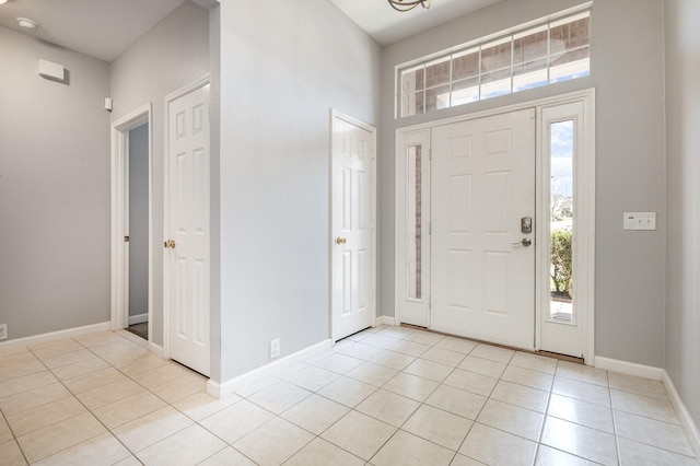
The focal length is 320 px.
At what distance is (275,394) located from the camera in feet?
6.95

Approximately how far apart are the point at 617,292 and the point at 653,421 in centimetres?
93

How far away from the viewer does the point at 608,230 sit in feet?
8.04

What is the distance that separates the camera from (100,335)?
3396mm

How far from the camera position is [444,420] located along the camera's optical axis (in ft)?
5.99

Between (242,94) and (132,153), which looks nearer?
(242,94)

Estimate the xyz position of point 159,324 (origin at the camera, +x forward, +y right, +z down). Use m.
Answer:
(2.83, -1.69, 0.81)

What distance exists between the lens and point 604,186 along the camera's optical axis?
8.08ft

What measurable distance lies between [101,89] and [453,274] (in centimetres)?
429

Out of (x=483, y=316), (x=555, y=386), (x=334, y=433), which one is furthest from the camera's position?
(x=483, y=316)

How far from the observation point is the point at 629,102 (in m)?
2.38

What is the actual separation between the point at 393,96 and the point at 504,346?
2804mm

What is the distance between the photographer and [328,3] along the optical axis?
116 inches

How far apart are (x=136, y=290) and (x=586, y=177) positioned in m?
4.70

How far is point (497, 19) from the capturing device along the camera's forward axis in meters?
2.94

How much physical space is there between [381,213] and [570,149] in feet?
6.02

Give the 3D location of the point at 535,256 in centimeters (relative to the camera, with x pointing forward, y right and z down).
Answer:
(277, 160, 20)

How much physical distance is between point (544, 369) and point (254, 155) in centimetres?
272

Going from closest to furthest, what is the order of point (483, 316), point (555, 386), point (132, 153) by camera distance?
point (555, 386), point (483, 316), point (132, 153)

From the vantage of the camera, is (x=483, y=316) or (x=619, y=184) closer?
(x=619, y=184)

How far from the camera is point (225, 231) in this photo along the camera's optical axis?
2.11m

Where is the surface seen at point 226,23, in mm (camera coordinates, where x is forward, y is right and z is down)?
(2119, -813, -1383)

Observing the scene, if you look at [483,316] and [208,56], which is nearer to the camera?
[208,56]
